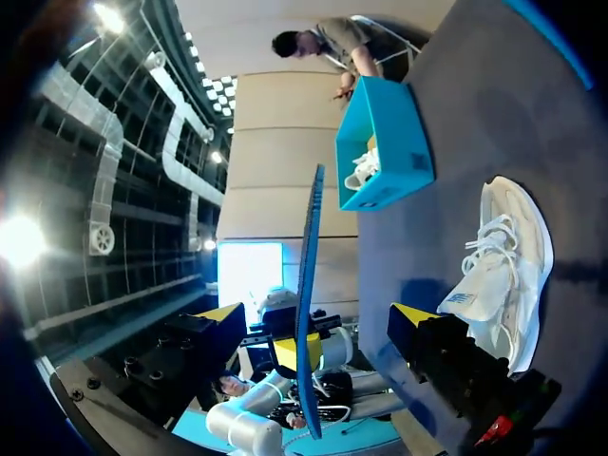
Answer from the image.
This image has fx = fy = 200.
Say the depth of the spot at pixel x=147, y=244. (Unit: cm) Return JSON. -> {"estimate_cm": 370.4}
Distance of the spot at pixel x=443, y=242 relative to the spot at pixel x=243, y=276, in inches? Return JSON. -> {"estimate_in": 68.9}
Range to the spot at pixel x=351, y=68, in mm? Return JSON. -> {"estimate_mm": 923}
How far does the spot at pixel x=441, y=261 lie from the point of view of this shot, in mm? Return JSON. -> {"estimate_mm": 370}
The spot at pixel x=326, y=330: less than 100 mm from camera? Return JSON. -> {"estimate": false}
